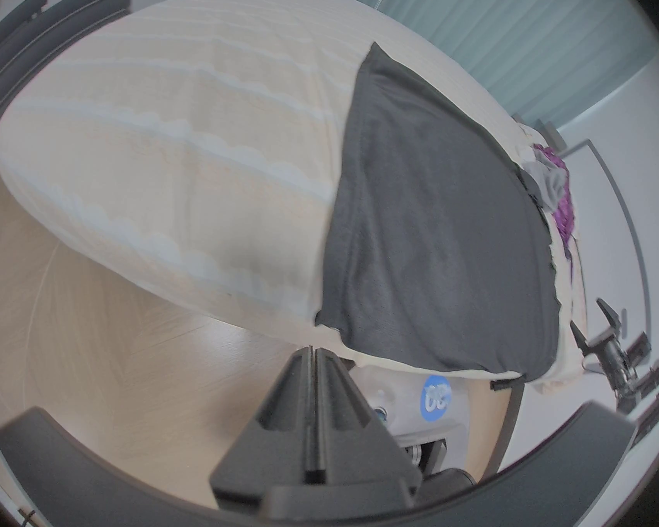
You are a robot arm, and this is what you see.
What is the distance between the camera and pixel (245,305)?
Depth: 11.2 cm.
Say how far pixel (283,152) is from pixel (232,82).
Around 9.2 cm.
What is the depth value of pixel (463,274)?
That's 16.5 cm.
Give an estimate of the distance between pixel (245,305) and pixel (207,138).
Somewhere around 11.1 cm.
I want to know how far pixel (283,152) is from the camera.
Roughly 12.4 cm from the viewpoint.
